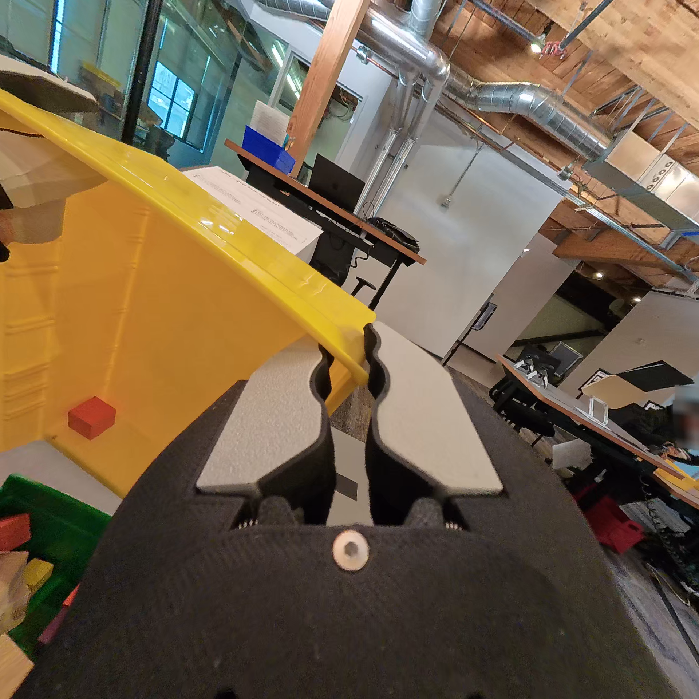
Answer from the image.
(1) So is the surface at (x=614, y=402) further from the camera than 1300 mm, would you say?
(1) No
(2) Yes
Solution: (2)
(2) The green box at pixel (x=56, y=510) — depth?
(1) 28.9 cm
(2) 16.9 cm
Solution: (1)
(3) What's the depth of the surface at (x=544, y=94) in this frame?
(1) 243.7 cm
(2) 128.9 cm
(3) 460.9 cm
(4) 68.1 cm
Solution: (1)
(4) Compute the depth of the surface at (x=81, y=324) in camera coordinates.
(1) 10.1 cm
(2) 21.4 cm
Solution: (2)
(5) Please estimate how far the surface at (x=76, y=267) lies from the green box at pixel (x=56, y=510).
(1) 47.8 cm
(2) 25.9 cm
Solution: (2)
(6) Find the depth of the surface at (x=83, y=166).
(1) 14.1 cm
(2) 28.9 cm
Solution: (1)
